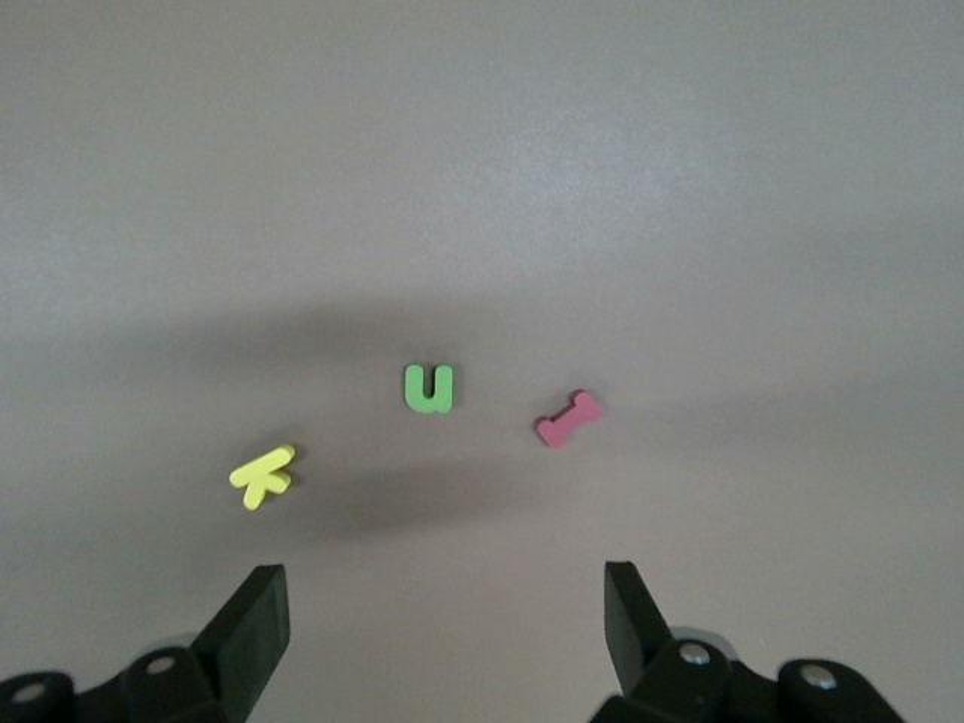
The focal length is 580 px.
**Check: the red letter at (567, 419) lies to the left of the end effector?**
No

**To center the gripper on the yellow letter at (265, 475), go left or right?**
Left

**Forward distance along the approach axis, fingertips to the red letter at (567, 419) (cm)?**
About 13 cm

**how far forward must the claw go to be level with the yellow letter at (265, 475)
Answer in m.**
About 0.13 m

